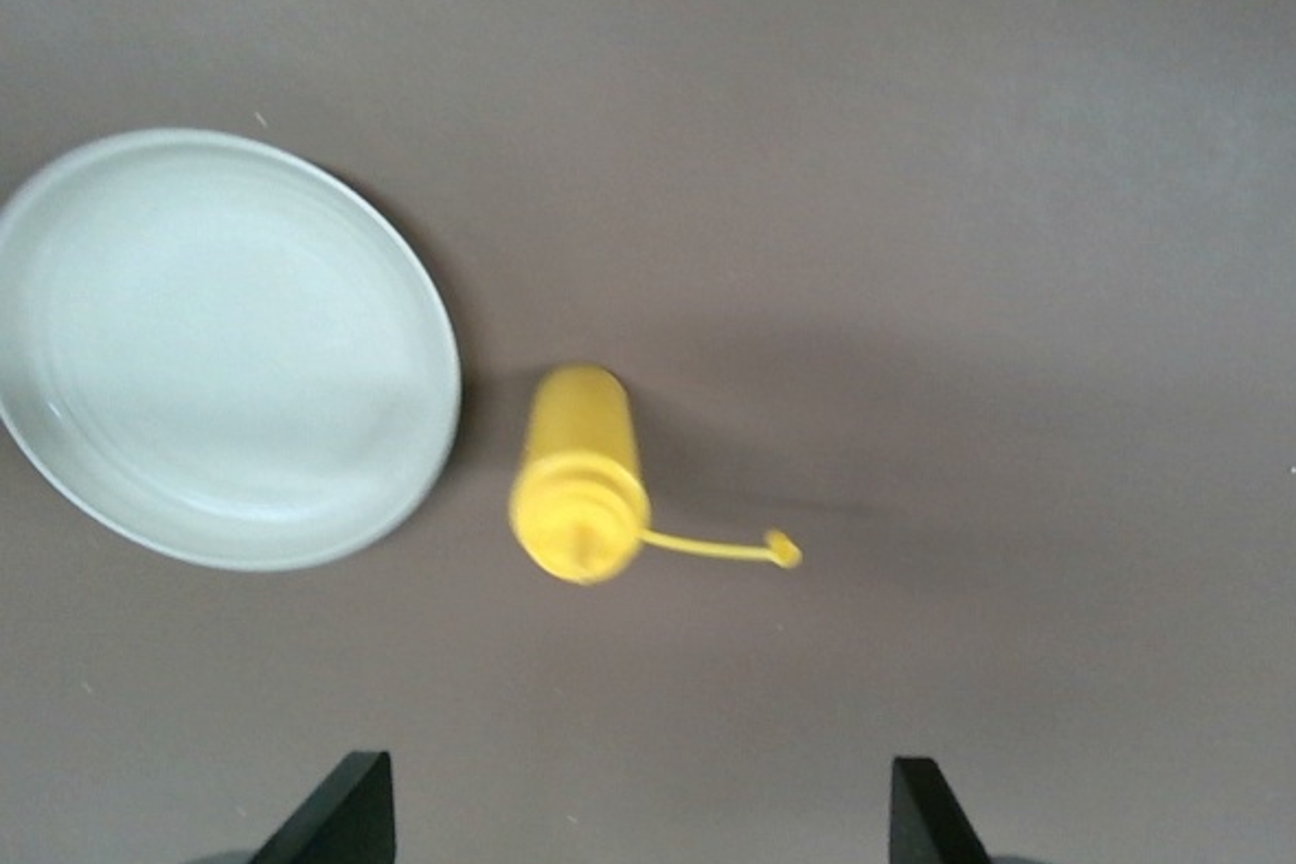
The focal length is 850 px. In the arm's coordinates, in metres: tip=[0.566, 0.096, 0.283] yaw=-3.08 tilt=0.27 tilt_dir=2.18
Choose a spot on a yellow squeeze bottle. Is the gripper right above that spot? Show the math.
Yellow squeeze bottle: pixel (582, 512)
Going straight down, the gripper lands at: (614, 509)
Offset right in the picture ≈ -0.011 m
Offset up in the picture ≈ 0.000 m
Picture right, in the arm's axes = (cos(yaw), sin(yaw)) = (cos(-3.08), sin(-3.08)) = (-0.998, -0.062)
Picture up, in the arm's axes = (-sin(yaw), cos(yaw)) = (0.062, -0.998)
Move = offset right × picture right + offset up × picture up = -0.011 × (-0.998, -0.062) + 0.000 × (0.062, -0.998) = (0.011, 0.001) m
Target = tip + move = (0.566, 0.096) + (0.011, 0.001) = (0.577, 0.097) m
Distance to move = √(0.011² + 0.001²) = 0.011 m
Lined up (within 0.02 m)? 0.011 < 0.02, so yes
